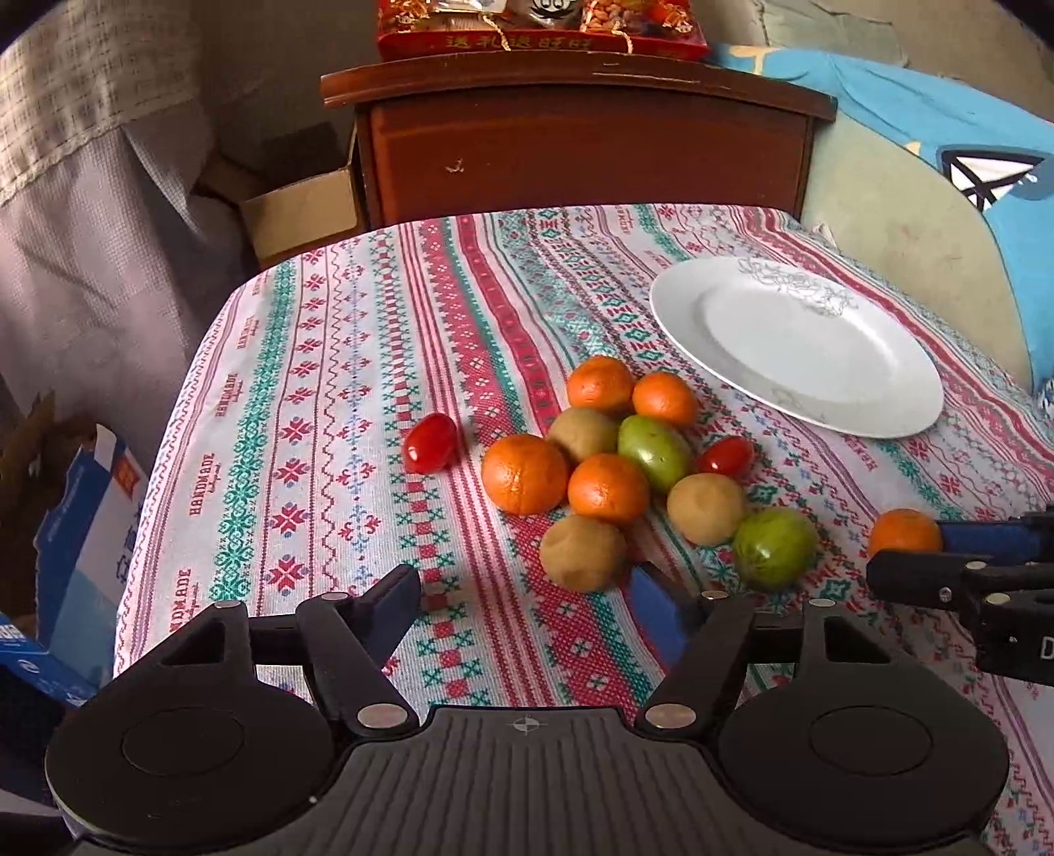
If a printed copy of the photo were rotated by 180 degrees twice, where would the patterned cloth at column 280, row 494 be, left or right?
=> Left.
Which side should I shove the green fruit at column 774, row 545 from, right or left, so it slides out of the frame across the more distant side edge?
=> Right.
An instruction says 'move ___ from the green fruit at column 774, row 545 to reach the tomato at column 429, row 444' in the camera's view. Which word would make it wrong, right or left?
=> Right.
